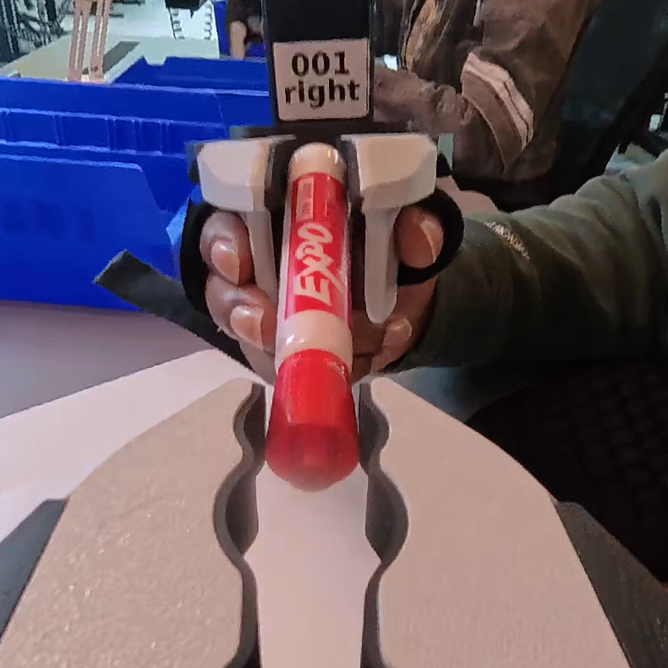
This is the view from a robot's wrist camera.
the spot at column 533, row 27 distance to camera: 950 millimetres
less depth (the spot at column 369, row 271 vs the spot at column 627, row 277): the spot at column 369, row 271
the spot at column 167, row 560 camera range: 80 millimetres
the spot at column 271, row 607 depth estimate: 263 millimetres
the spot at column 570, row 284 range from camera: 417 millimetres
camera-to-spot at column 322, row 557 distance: 289 millimetres
